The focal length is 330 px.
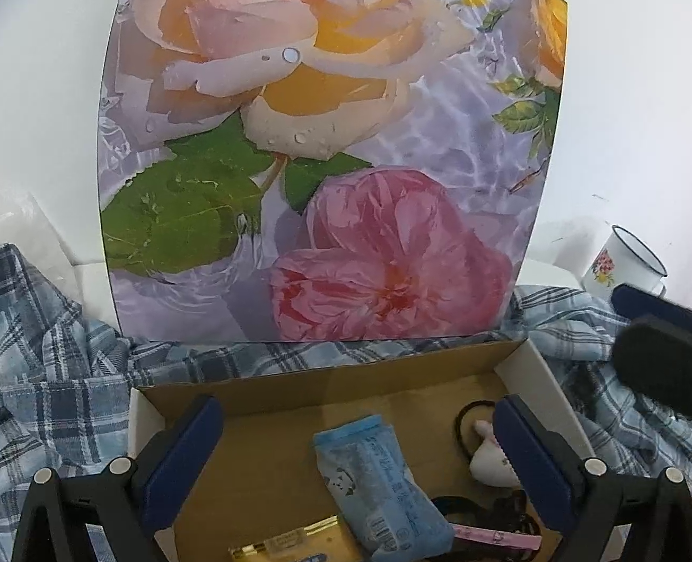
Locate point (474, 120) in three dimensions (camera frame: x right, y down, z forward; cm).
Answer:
(7.8, -10.1, 17.3)

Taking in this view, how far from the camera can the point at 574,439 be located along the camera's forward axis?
0.15m

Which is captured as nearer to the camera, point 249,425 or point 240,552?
point 240,552

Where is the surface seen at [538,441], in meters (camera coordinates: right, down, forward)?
(0.055, 0.045, 0.072)

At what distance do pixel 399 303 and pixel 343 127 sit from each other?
120mm

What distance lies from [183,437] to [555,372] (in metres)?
0.26

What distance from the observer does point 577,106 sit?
0.26 meters

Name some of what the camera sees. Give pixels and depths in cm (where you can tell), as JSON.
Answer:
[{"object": "plush", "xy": [487, 454], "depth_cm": 14.9}, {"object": "enamel mug", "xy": [624, 268], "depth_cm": 29.4}, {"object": "light blue tissue pack", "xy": [380, 491], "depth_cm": 12.0}, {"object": "blue plaid shirt", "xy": [15, 369]}, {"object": "cardboard box", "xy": [306, 385], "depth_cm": 15.6}, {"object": "rose picture board", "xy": [333, 157], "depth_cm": 16.9}]

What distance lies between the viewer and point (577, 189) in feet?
1.11

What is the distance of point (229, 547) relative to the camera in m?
0.11

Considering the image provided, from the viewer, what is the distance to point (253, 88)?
0.14 m

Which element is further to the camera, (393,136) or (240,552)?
(393,136)

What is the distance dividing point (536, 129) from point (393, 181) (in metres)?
0.12

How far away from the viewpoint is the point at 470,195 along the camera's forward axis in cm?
19.5

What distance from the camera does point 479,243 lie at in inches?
8.37

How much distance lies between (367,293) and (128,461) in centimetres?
16.9

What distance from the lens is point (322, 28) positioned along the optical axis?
0.13 meters

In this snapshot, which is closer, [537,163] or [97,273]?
[537,163]
